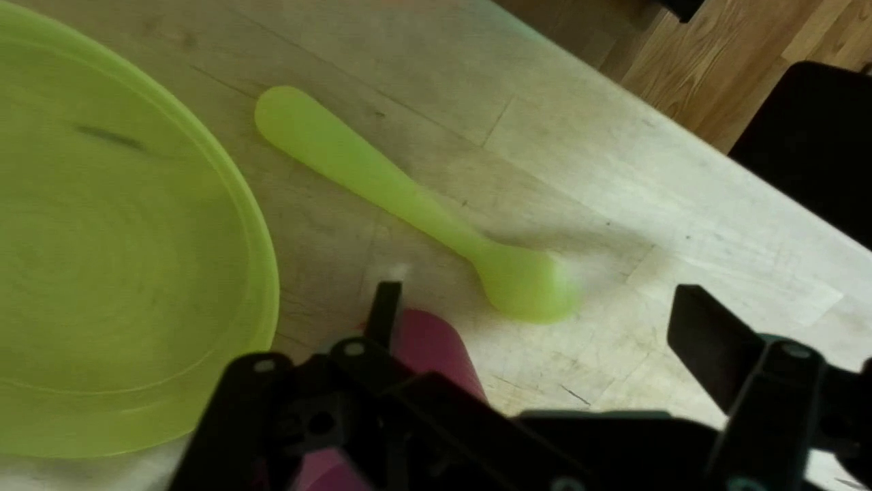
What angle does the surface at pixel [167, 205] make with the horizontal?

2 degrees

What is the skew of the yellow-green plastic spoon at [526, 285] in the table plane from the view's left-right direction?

42 degrees

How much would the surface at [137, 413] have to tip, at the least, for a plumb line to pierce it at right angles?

59 degrees

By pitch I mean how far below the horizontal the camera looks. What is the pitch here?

62 degrees

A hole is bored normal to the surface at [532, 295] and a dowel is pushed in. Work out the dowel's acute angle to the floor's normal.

7 degrees

